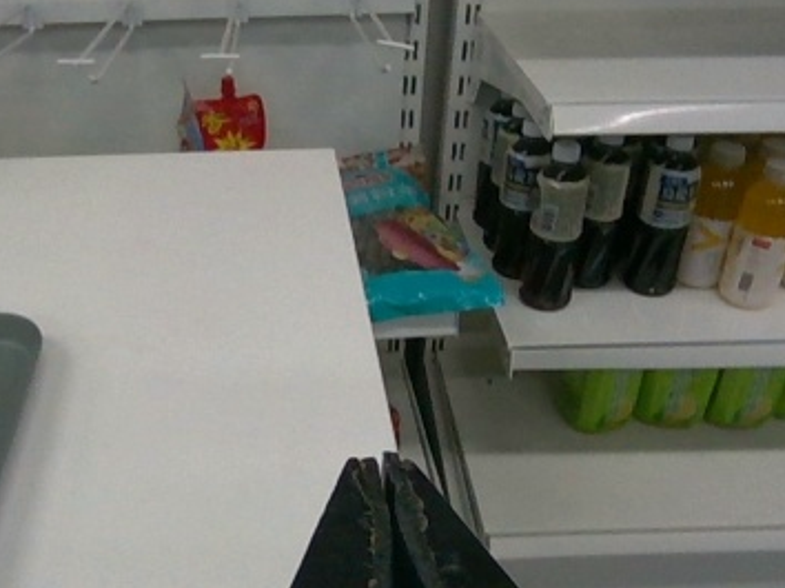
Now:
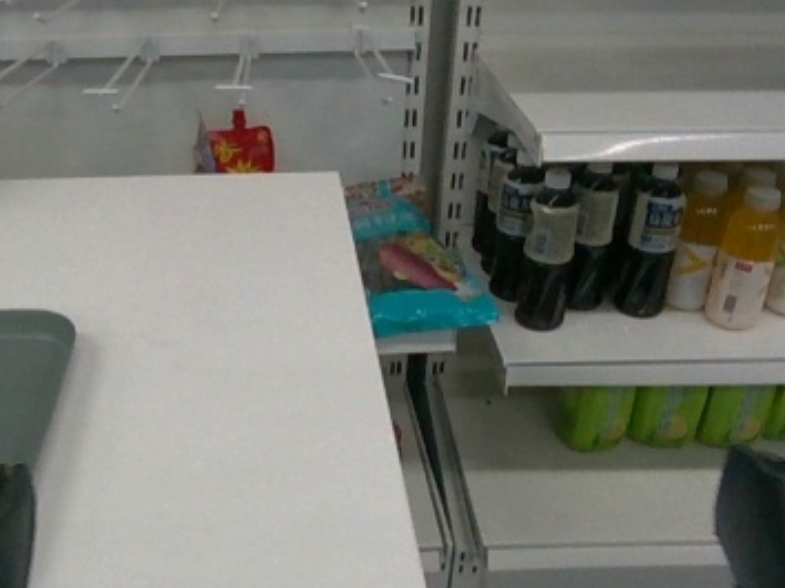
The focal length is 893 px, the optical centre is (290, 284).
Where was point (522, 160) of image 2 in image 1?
[528, 131]
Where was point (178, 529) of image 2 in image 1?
[153, 575]
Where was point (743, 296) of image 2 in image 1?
[760, 273]
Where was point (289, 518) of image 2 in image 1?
[279, 560]
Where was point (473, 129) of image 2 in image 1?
[475, 97]
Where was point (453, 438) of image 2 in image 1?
[453, 419]
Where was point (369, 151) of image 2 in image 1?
[366, 121]
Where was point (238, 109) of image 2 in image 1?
[227, 77]
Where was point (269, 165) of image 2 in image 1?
[260, 137]
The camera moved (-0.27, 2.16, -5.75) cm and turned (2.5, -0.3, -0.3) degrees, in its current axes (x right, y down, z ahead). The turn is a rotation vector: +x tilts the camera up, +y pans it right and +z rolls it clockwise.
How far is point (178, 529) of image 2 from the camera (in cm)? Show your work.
Match in image 1: (153, 575)
Lens distortion: small
Without the rotation = (153, 575) rotated by (-2.5, 0.3, 0.3) degrees = (154, 618)
Disparity in y = 618 - 529 = 89 px
Pixels from centre = 618 - 284 = 334 px
Depth = (focal length × move down - pixels from centre × move ahead) / disparity = (893 × 2.16 - 334 × (-5.75)) / 89 = (1928.88 - (-1920.5)) / 89 = 3849.38 / 89 = 43.3 cm
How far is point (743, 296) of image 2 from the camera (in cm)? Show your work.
Match in image 1: (760, 273)
Lens distortion: small
Without the rotation = (760, 273) rotated by (-2.5, 0.3, 0.3) degrees = (766, 314)
Disparity in x = 766 - 743 = 23 px
Pixels from centre = 766 - 290 = 476 px
Depth = (focal length × move right - pixels from centre × move ahead) / disparity = (893 × (-0.27) - 476 × (-5.75)) / 23 = (-241.11 - (-2737)) / 23 = 2495.89 / 23 = 108.5 cm
